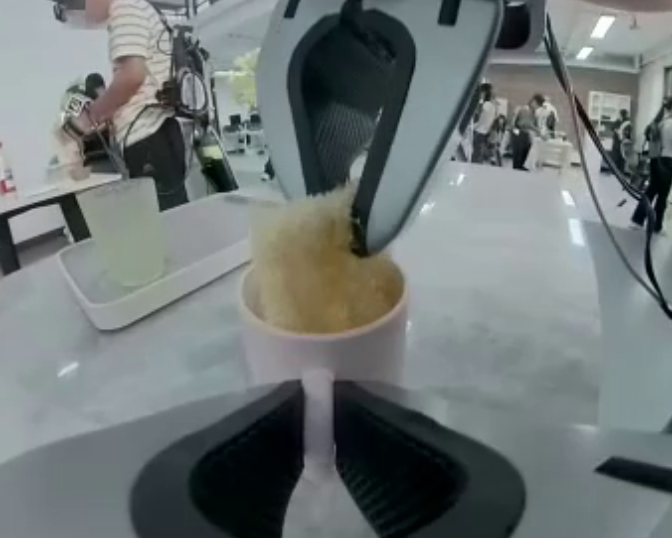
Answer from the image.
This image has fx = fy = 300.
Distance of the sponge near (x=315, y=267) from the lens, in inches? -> 4.3 inches.
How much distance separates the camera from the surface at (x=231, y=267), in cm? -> 33.1 centimetres.
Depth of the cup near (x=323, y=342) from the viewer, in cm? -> 11.8 centimetres.
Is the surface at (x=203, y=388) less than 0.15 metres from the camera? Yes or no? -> No.
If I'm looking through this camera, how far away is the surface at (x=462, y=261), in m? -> 0.343 metres.
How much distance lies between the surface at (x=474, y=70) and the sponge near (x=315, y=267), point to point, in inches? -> 3.4 inches.
